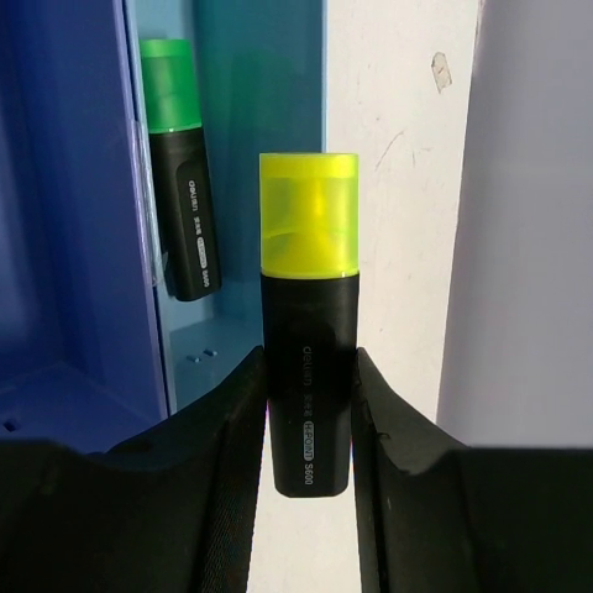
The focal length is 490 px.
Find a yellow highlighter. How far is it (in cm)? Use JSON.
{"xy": [309, 190], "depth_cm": 12.0}
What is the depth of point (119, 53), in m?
0.118
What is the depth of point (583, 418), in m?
0.447
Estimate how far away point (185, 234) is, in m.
0.209
